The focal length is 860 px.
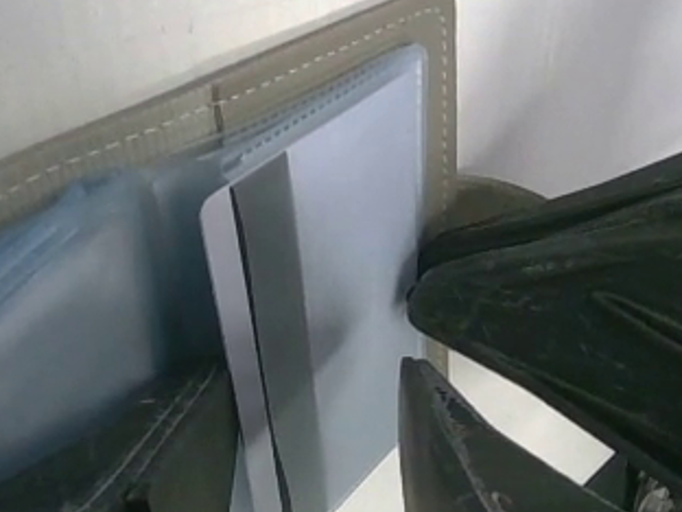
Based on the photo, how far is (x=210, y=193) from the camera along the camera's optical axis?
0.13 m

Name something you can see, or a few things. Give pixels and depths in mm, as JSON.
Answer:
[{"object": "pale credit card", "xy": [331, 265], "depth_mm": 155}]

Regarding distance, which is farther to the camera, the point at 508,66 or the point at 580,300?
the point at 508,66

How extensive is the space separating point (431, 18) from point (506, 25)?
0.03 meters

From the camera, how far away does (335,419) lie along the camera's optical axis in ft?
0.56

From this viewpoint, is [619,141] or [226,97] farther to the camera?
[619,141]

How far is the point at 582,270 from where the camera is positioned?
158mm

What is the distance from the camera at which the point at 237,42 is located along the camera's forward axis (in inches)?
5.17

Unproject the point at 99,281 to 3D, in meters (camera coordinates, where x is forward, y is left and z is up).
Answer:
(0.119, 0.034, -0.004)

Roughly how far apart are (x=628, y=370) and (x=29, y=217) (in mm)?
111

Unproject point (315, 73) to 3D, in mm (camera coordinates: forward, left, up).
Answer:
(145, 4, 31)

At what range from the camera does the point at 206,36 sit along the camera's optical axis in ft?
0.42

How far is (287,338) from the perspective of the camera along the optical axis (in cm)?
15.1

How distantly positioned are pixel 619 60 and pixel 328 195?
115mm

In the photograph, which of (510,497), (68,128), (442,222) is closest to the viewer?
(510,497)

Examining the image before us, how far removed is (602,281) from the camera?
15.8 cm

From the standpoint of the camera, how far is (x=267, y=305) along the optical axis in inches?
5.67

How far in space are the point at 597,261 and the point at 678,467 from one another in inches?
1.66
